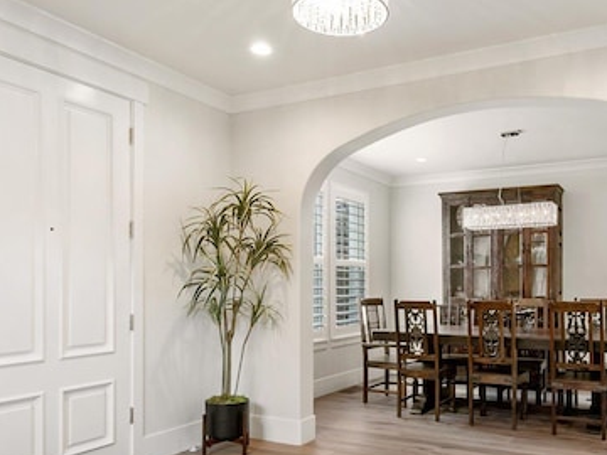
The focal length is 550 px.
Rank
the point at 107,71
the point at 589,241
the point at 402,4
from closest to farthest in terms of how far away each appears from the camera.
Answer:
the point at 402,4 < the point at 107,71 < the point at 589,241

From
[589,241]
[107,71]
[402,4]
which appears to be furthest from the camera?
[589,241]

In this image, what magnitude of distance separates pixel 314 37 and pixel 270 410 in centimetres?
271

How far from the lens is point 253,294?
14.3 ft

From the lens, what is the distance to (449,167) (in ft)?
23.6

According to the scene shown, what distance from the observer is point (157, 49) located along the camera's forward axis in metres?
3.88

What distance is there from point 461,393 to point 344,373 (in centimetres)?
144

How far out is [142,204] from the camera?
3.96 meters

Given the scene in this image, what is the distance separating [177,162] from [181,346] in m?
1.36

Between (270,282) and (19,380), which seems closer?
(19,380)

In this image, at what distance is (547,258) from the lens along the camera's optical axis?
20.9ft

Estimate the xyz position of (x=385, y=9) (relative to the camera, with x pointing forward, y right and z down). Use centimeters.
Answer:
(232, 35, -88)

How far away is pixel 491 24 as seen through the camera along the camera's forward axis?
3.25m

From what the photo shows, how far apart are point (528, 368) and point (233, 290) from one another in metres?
2.75

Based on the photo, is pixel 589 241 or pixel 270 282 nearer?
pixel 270 282

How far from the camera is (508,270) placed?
6.62 metres

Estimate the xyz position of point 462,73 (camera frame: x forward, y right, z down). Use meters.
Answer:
(3.68, 1.07, -1.01)

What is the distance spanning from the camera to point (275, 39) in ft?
11.9

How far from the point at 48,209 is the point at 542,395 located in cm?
468

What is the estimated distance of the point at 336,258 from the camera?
22.0ft

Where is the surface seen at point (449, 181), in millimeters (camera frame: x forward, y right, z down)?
(7544, 2047, -630)

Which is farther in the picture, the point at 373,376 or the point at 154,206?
the point at 373,376

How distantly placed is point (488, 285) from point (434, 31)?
4.24 m
